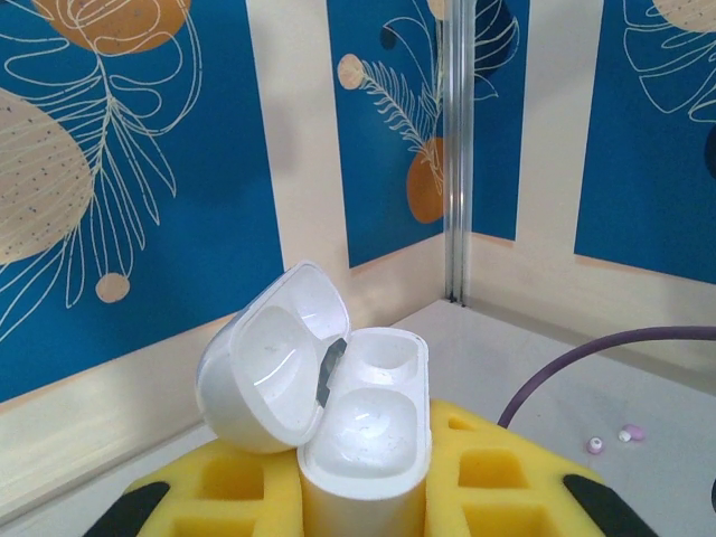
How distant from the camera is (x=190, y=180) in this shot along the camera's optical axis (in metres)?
0.544

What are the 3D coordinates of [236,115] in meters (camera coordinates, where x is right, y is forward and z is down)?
(-0.157, 0.562, -0.193)

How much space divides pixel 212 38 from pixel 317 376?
551 millimetres

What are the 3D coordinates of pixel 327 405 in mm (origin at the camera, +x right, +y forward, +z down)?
(-6, 80, 25)

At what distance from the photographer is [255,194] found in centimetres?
60.6

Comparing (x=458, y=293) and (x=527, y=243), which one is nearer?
(x=527, y=243)

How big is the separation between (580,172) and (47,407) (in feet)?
2.631

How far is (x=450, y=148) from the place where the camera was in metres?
0.844

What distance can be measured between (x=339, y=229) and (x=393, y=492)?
66.4 cm

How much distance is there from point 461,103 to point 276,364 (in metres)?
0.819

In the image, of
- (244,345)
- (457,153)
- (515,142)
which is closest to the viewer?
(244,345)

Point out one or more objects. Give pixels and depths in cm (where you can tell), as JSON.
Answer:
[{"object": "purple cable", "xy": [576, 354]}, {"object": "white charging case", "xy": [369, 431], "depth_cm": 7.3}]

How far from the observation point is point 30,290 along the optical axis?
0.460m

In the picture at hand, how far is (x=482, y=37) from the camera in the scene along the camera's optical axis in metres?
0.757

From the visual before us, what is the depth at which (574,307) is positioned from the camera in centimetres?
77.4

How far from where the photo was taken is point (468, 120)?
32.20 inches

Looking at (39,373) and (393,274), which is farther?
(393,274)

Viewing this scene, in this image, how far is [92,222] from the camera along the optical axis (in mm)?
483
